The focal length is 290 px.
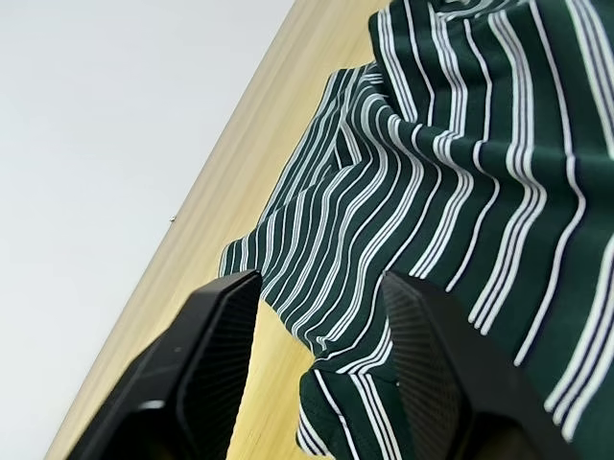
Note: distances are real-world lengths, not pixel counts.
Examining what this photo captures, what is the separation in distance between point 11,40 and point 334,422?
33.25 inches

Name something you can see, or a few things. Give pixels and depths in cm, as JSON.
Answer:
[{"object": "striped hem", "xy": [331, 335], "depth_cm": 18.9}]

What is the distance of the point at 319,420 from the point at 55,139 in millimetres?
761

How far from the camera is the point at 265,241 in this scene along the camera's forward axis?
0.321 m

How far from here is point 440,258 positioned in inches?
6.29

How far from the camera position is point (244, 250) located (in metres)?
0.349

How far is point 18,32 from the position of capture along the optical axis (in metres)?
0.527

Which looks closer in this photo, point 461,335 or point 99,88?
point 461,335

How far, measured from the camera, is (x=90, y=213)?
0.652 metres

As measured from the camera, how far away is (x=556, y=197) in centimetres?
12.9

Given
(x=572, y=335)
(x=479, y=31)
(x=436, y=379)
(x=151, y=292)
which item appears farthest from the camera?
(x=151, y=292)

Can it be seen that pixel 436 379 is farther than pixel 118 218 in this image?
No

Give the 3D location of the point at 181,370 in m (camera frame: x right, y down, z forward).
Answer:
(-0.025, 0.023, 0.055)

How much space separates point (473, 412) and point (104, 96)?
0.826 metres

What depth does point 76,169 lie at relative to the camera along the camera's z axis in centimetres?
62.2

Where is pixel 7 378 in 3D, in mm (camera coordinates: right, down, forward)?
(-663, 281, 615)

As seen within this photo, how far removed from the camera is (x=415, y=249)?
0.174m
